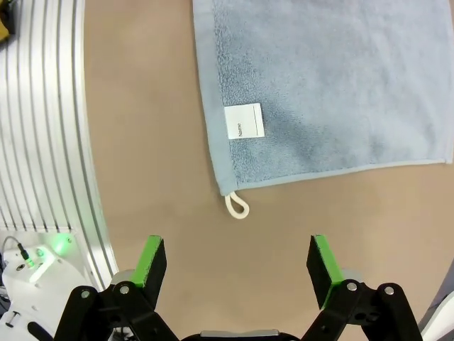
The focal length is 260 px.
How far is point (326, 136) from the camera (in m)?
0.249
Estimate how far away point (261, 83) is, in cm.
22.8
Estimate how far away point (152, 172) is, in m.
0.245
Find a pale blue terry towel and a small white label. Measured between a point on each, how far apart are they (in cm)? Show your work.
Pale blue terry towel: pixel (349, 77), depth ~ 23.2 cm
Small white label: pixel (243, 118), depth ~ 23.7 cm
Offset across the image ~ 11.9 cm
Depth offset = 23.7 - 23.2 = 0.5 cm
Straight-line distance = sqrt(offset across the image**2 + depth offset**2) = sqrt(11.9**2 + 0.5**2) = 11.9 cm
